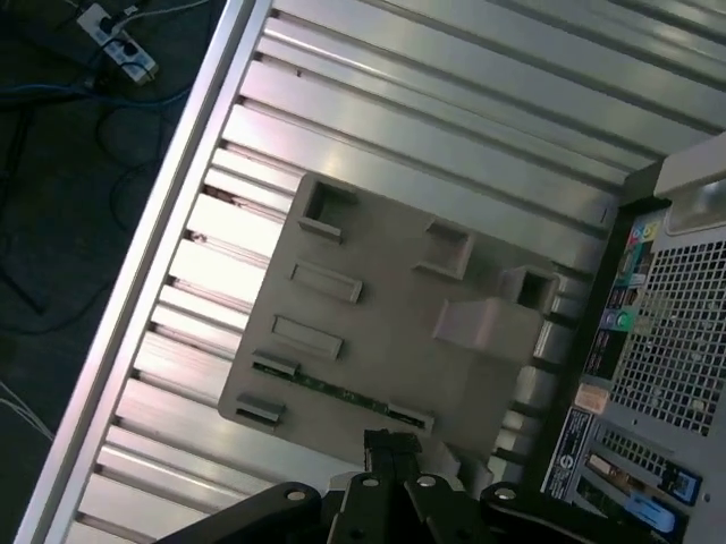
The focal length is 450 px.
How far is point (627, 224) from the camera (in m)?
0.352
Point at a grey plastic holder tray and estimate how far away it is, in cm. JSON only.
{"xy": [342, 357], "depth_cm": 35.3}
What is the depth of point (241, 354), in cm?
35.2
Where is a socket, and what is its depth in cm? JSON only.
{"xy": [127, 51], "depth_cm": 115.8}
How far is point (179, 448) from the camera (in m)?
0.358
